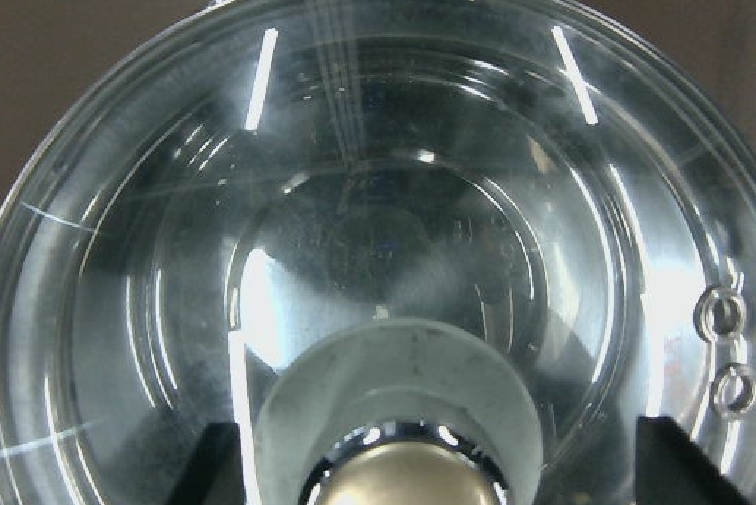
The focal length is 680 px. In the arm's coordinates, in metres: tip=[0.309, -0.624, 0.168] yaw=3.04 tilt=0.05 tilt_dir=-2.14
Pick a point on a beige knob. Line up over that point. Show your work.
Beige knob: pixel (405, 491)
Going straight down, the gripper lands at: (434, 435)
Error right in the image ≈ -0.008 m
Error up in the image ≈ -0.001 m
Image right, in the arm's axes = (cos(yaw), sin(yaw)) = (cos(3.04), sin(3.04)) = (-0.995, 0.101)
Image up, in the arm's axes = (-sin(yaw), cos(yaw)) = (-0.101, -0.995)
Move = error right × image right + error up × image up = -0.008 × (-0.995, 0.101) + (-0.001) × (-0.101, -0.995) = (0.008, 0.000) m
New position = tip + move = (0.309, -0.624) + (0.008, 0.000) = (0.317, -0.624) m
Distance to move = √(0.008² + 0.000²) = 0.008 m
Lined up already (within 0.02 m)? 0.008 < 0.02, so yes
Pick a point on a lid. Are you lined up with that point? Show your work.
Lid: pixel (610, 248)
Going straight down, the gripper lands at: (434, 435)
Error right in the image ≈ 0.067 m
Error up in the image ≈ 0.031 m
Image right, in the arm's axes = (cos(yaw), sin(yaw)) = (cos(3.04), sin(3.04)) = (-0.995, 0.101)
Image up, in the arm's axes = (-sin(yaw), cos(yaw)) = (-0.101, -0.995)
Move = error right × image right + error up × image up = 0.067 × (-0.995, 0.101) + 0.031 × (-0.101, -0.995) = (-0.070, -0.024) m
New position = tip + move = (0.309, -0.624) + (-0.070, -0.024) = (0.239, -0.648) m
Distance to move = √((-0.070)² + (-0.024)²) = 0.074 m
Lined up (within 0.02 m)? 0.074 ≥ 0.02, so no
